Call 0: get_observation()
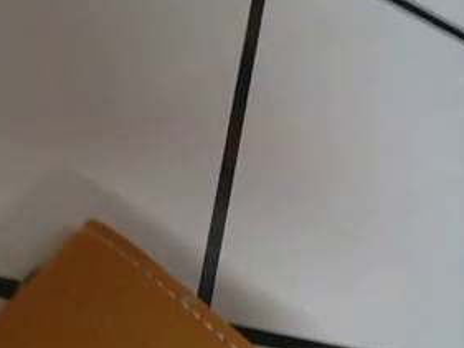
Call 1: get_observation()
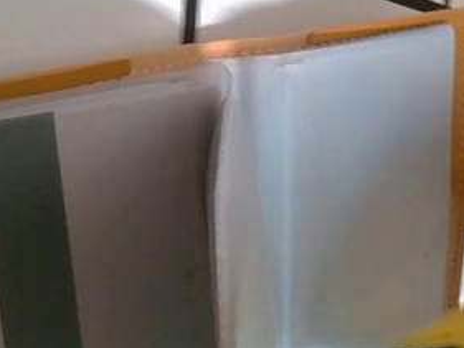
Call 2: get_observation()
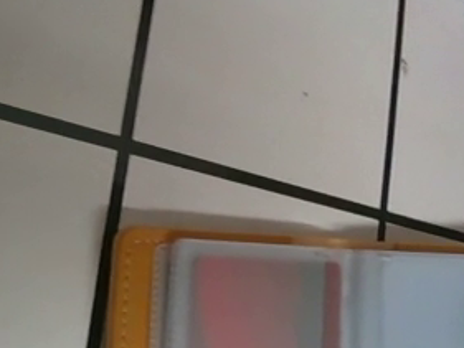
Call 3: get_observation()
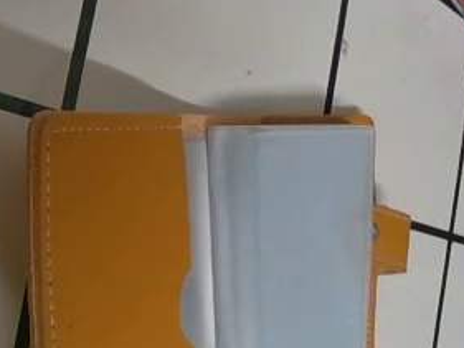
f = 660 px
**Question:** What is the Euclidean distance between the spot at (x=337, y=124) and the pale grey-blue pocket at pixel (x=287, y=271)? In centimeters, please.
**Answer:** 5.9 centimetres

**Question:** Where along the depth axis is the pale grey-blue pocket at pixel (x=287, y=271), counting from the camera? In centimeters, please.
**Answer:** Close to 20.6 centimetres.

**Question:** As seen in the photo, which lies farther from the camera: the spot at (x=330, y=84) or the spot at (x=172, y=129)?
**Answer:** The spot at (x=330, y=84) is further.

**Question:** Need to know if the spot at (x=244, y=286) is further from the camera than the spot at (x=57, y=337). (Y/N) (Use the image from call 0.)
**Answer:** Y

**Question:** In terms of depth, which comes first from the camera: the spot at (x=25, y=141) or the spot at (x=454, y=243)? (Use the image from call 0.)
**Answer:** The spot at (x=25, y=141), it seems.

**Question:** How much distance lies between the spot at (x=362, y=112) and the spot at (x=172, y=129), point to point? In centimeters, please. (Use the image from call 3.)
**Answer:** Just about 10.5 centimetres.

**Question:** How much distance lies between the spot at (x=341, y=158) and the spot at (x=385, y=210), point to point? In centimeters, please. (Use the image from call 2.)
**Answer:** Looks like 2.7 centimetres.

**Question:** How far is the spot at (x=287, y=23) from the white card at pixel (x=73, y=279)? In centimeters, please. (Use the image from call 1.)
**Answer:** That's roughly 7.5 centimetres.

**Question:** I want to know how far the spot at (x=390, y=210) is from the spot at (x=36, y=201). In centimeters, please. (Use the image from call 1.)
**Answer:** approx 8.5 centimetres

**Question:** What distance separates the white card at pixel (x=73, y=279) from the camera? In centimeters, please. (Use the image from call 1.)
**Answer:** Close to 10.2 centimetres.

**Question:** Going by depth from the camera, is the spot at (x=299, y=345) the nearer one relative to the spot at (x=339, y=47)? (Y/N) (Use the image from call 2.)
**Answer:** Y

